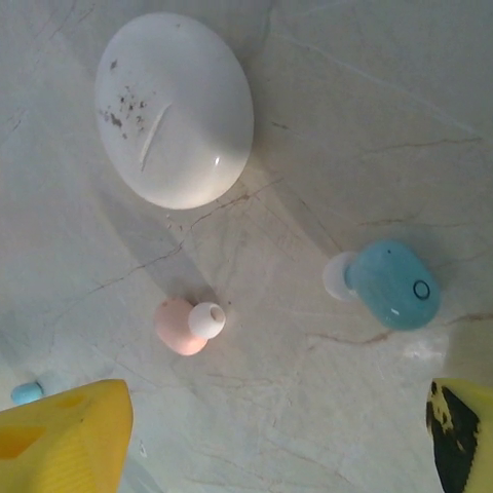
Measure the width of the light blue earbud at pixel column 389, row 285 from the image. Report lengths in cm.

Approx. 1.6 centimeters.

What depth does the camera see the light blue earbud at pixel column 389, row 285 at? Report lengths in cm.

Approx. 8.6 centimeters.

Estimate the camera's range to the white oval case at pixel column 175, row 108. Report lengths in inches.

Approx. 3.7 inches.

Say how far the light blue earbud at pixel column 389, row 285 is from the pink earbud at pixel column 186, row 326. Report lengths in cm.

Approx. 7.7 centimeters.

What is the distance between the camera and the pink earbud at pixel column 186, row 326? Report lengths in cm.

Approx. 13.8 centimeters.

